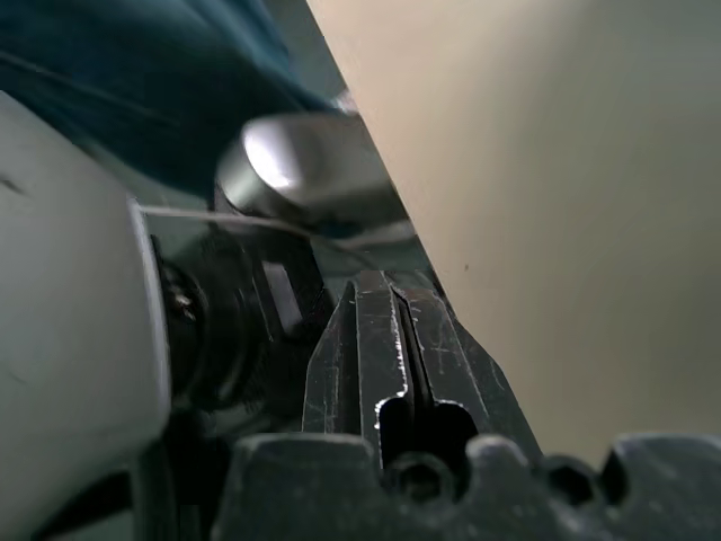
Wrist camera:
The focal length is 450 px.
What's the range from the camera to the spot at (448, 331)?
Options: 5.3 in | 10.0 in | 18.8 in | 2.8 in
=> 2.8 in
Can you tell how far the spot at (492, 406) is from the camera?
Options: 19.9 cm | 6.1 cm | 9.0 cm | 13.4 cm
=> 6.1 cm
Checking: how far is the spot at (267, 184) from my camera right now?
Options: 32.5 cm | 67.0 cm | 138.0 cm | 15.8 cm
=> 32.5 cm
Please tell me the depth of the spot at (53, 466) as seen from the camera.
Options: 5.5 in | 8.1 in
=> 5.5 in
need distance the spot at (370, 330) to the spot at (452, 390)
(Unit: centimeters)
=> 1.5 cm
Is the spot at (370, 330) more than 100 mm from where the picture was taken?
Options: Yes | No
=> No
